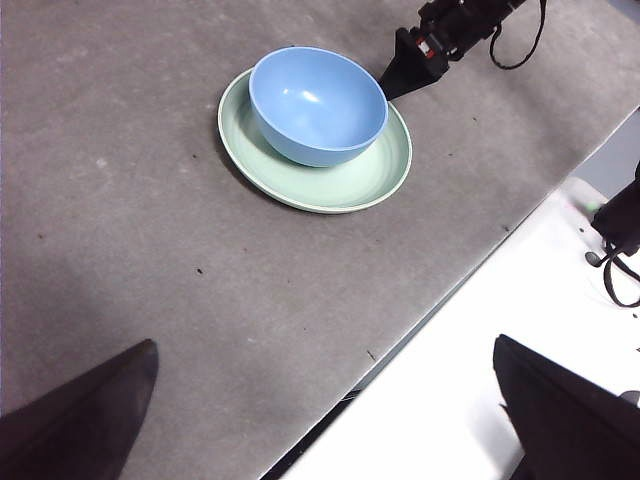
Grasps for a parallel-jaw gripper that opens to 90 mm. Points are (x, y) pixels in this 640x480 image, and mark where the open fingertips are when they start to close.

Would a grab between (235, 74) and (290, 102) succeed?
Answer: Yes

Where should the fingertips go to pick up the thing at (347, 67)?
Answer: [[314, 119], [390, 158]]

